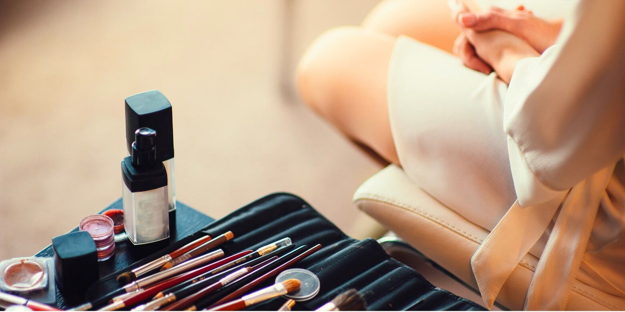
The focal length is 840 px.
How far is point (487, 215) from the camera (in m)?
0.82
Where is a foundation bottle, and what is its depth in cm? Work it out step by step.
Location: (163, 126)
Endpoints: (142, 92), (174, 229)
Span in pixels = sqrt((174 - 142)^2 + (229 - 92)^2) = 141 px
Physical span ≈ 13.0 cm
Distance = focal length * physical span / span in pixels = 840 * 13.0 / 141 = 77.4 cm
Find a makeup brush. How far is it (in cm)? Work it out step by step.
Location: (227, 268)
Endpoints: (153, 298), (293, 244)
Span in pixels = sqrt((293 - 153)^2 + (298 - 244)^2) = 150 px
Physical span ≈ 13.3 cm
Distance = focal length * physical span / span in pixels = 840 * 13.3 / 150 = 74.5 cm
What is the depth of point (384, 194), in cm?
88.2
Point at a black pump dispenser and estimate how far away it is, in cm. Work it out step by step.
Location: (145, 191)
Endpoints: (142, 128), (147, 243)
Span in pixels = sqrt((147 - 142)^2 + (243 - 128)^2) = 115 px
Physical span ≈ 10.3 cm
Distance = focal length * physical span / span in pixels = 840 * 10.3 / 115 = 75.2 cm
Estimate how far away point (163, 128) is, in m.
0.77
